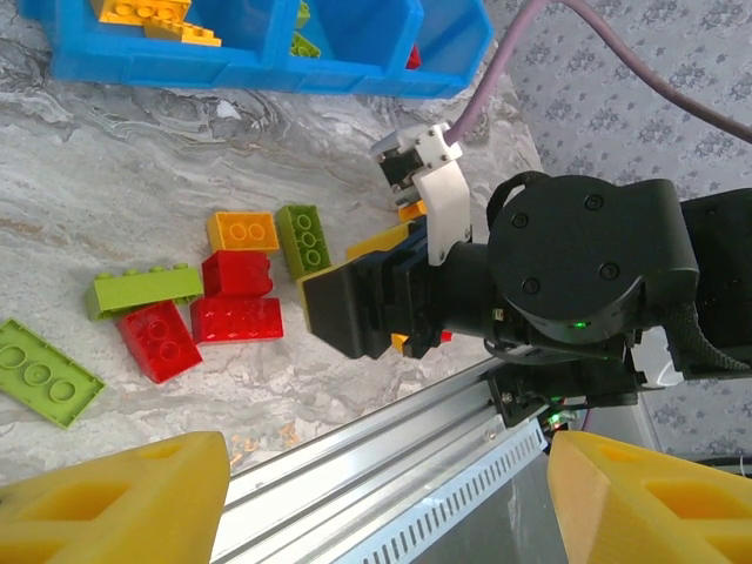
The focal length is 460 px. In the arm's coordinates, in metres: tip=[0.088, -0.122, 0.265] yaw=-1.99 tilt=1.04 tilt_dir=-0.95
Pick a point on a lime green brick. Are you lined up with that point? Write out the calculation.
Lime green brick: pixel (40, 376)
Where the gripper would land if lowered straight down: (111, 465)
Gap right in the picture ≈ -0.047 m
Gap up in the picture ≈ 0.047 m
Picture right, in the arm's axes = (cos(yaw), sin(yaw)) = (cos(-1.99), sin(-1.99)) = (-0.407, -0.913)
Picture up, in the arm's axes = (-sin(yaw), cos(yaw)) = (0.913, -0.407)
Move = gap right × picture right + gap up × picture up = -0.047 × (-0.407, -0.913) + 0.047 × (0.913, -0.407) = (0.062, 0.024) m
New position = tip + move = (0.088, -0.122) + (0.062, 0.024) = (0.150, -0.098) m
Distance to move = √(0.062² + 0.024²) = 0.066 m
Lined up (within 0.02 m)? 0.066 ≥ 0.02, so no
